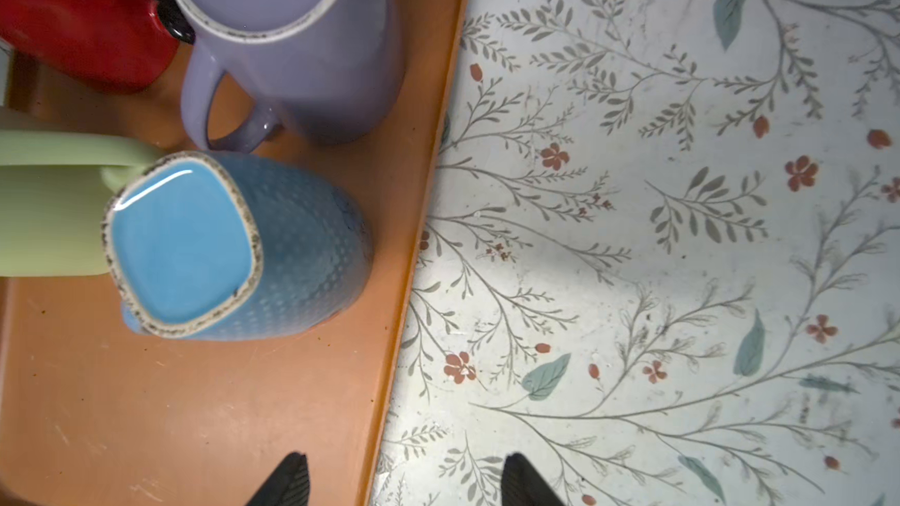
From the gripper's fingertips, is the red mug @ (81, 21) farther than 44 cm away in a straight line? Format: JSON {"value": false}
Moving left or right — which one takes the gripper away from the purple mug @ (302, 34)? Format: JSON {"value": "right"}
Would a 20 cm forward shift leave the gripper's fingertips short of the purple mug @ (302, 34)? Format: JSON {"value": false}
